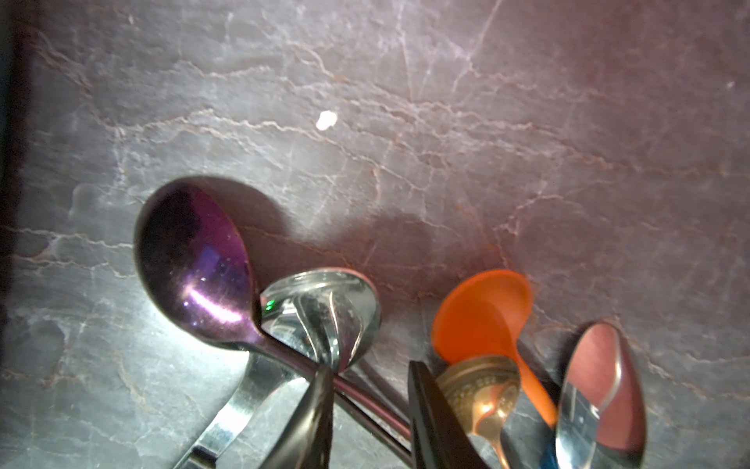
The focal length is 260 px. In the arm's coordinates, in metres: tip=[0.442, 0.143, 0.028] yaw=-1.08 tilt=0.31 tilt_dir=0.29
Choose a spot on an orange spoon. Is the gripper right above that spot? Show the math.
Orange spoon: pixel (483, 313)
Where the gripper would land: (369, 352)
Gap right in the image ≈ 0.045 m
Gap up in the image ≈ 0.019 m
Image right, in the arm's axes = (cos(yaw), sin(yaw)) = (cos(-1.08), sin(-1.08)) = (0.471, -0.882)
Image up, in the arm's axes = (-sin(yaw), cos(yaw)) = (0.882, 0.471)
Move = gap right × image right + gap up × image up = 0.045 × (0.471, -0.882) + 0.019 × (0.882, 0.471) = (0.038, -0.031) m
New position = tip + move = (0.442, 0.143) + (0.038, -0.031) = (0.480, 0.112) m
Length of the move = √(0.038² + (-0.031)²) = 0.049 m
Lined up (within 0.02 m)? 0.049 ≥ 0.02, so no
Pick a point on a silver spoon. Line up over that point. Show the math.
Silver spoon: pixel (325, 313)
Where the gripper would land: (369, 352)
Gap right in the image ≈ -0.016 m
Gap up in the image ≈ 0.022 m
Image right, in the arm's axes = (cos(yaw), sin(yaw)) = (cos(-1.08), sin(-1.08)) = (0.471, -0.882)
Image up, in the arm's axes = (-sin(yaw), cos(yaw)) = (0.882, 0.471)
Move = gap right × image right + gap up × image up = -0.016 × (0.471, -0.882) + 0.022 × (0.882, 0.471) = (0.012, 0.024) m
New position = tip + move = (0.442, 0.143) + (0.012, 0.024) = (0.454, 0.167) m
Length of the move = √(0.012² + 0.024²) = 0.027 m
Lined up to begin with (within 0.02 m)? 0.027 ≥ 0.02, so no
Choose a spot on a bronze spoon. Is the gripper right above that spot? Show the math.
Bronze spoon: pixel (483, 389)
Where the gripper would land: (369, 352)
Gap right in the image ≈ 0.041 m
Gap up in the image ≈ -0.002 m
Image right, in the arm's axes = (cos(yaw), sin(yaw)) = (cos(-1.08), sin(-1.08)) = (0.471, -0.882)
Image up, in the arm's axes = (-sin(yaw), cos(yaw)) = (0.882, 0.471)
Move = gap right × image right + gap up × image up = 0.041 × (0.471, -0.882) + (-0.002) × (0.882, 0.471) = (0.018, -0.037) m
New position = tip + move = (0.442, 0.143) + (0.018, -0.037) = (0.460, 0.106) m
Length of the move = √(0.018² + (-0.037)²) = 0.041 m
Lined up (within 0.02 m)? 0.041 ≥ 0.02, so no
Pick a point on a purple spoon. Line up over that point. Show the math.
Purple spoon: pixel (194, 264)
Where the gripper would land: (369, 352)
Gap right in the image ≈ -0.059 m
Gap up in the image ≈ 0.041 m
Image right, in the arm's axes = (cos(yaw), sin(yaw)) = (cos(-1.08), sin(-1.08)) = (0.471, -0.882)
Image up, in the arm's axes = (-sin(yaw), cos(yaw)) = (0.882, 0.471)
Move = gap right × image right + gap up × image up = -0.059 × (0.471, -0.882) + 0.041 × (0.882, 0.471) = (0.008, 0.071) m
New position = tip + move = (0.442, 0.143) + (0.008, 0.071) = (0.450, 0.214) m
Length of the move = √(0.008² + 0.071²) = 0.071 m
Lined up to begin with (within 0.02 m)? 0.071 ≥ 0.02, so no
